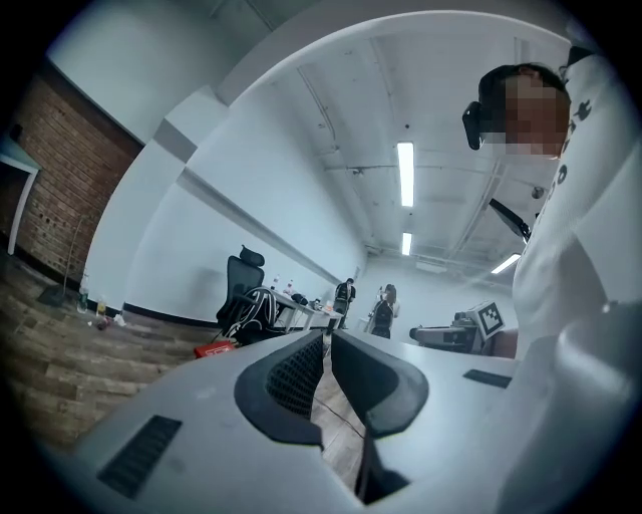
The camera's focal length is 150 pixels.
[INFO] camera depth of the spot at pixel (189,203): 47 in
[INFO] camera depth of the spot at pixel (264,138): 61 in
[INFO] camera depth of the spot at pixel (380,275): 198 in
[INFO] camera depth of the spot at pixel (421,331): 10 in
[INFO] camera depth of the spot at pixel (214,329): 62 in
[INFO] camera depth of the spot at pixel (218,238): 60 in
